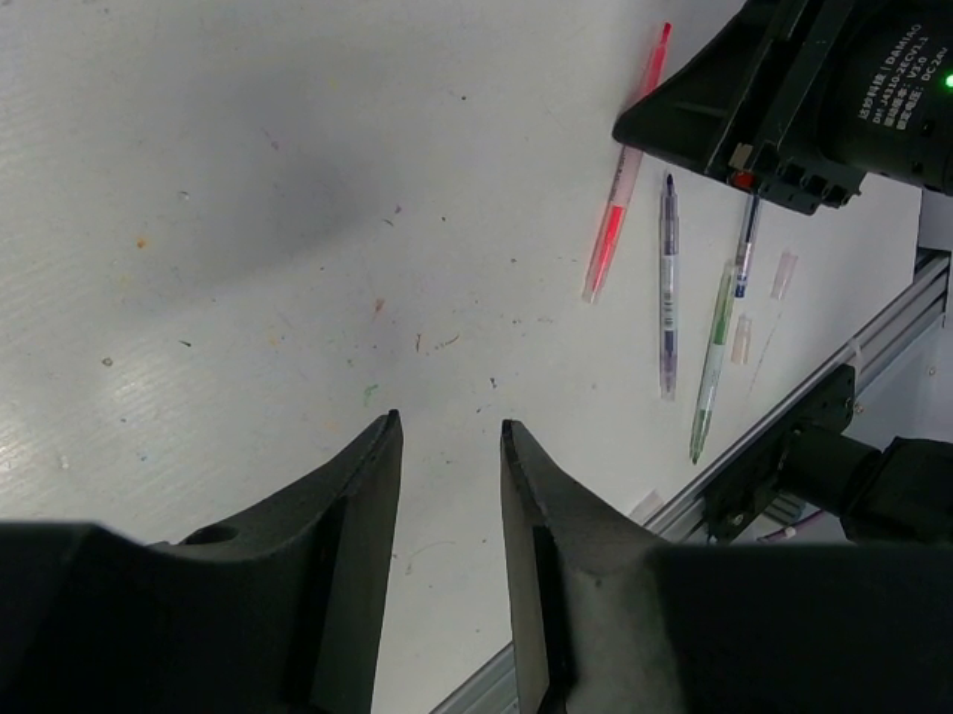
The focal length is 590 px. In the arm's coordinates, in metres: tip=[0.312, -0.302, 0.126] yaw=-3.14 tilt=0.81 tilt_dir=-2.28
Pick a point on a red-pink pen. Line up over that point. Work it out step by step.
Red-pink pen: pixel (627, 171)
Going straight down, the gripper lands at: (304, 335)
Gap right in the image ≈ 0.178 m
Gap up in the image ≈ 0.068 m
Image right, in the arm's axes = (cos(yaw), sin(yaw)) = (cos(-3.14), sin(-3.14)) = (-1.000, -0.002)
Image up, in the arm's axes = (-sin(yaw), cos(yaw)) = (0.002, -1.000)
Move = gap right × image right + gap up × image up = 0.178 × (-1.000, -0.002) + 0.068 × (0.002, -1.000) = (-0.178, -0.068) m
Goal = tip + move = (0.312, -0.302) + (-0.178, -0.068) = (0.134, -0.370) m
Length of the move = √((-0.178)² + (-0.068)²) = 0.191 m
Already lined up (within 0.02 m)? 0.191 ≥ 0.02, so no
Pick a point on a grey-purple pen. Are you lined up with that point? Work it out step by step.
Grey-purple pen: pixel (670, 201)
Going straight down, the gripper lands at: (304, 335)
Gap right in the image ≈ 0.212 m
Gap up in the image ≈ 0.053 m
Image right, in the arm's axes = (cos(yaw), sin(yaw)) = (cos(-3.14), sin(-3.14)) = (-1.000, -0.002)
Image up, in the arm's axes = (-sin(yaw), cos(yaw)) = (0.002, -1.000)
Move = gap right × image right + gap up × image up = 0.212 × (-1.000, -0.002) + 0.053 × (0.002, -1.000) = (-0.212, -0.053) m
Goal = tip + move = (0.312, -0.302) + (-0.212, -0.053) = (0.100, -0.355) m
Length of the move = √((-0.212)² + (-0.053)²) = 0.219 m
Lined up (within 0.02 m)? 0.219 ≥ 0.02, so no
